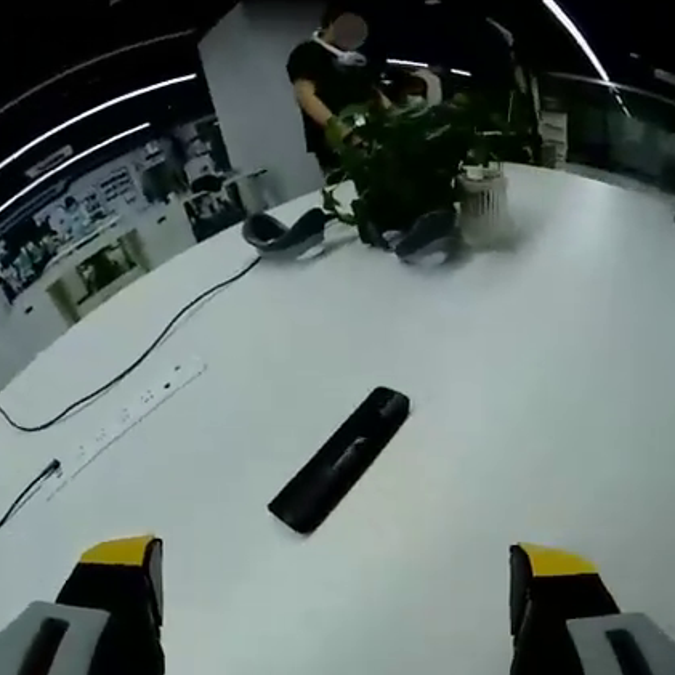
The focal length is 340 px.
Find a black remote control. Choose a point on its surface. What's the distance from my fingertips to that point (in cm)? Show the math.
Where the fingertips would meet: at (331, 504), depth ≈ 12.4 cm
Black remote control: at (342, 457), depth ≈ 26.6 cm
Forward = object depth − fingertip depth = 26.6 − 12.4 = 14.2 cm
Right of the fingertips ≈ 0.6 cm
Down from the fingertips ≈ 1.7 cm
Straight-line distance = √(forward² + right² + down²) = √(14.2² + 0.6² + 1.7²) = 14.3 cm
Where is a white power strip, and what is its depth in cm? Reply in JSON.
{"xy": [130, 422], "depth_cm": 36.5}
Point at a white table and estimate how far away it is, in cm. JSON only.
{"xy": [547, 366], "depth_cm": 30.4}
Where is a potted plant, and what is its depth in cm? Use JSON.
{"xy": [419, 149], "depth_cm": 45.1}
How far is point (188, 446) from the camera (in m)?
0.32
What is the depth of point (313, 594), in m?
0.20
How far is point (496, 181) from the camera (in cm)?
43.7
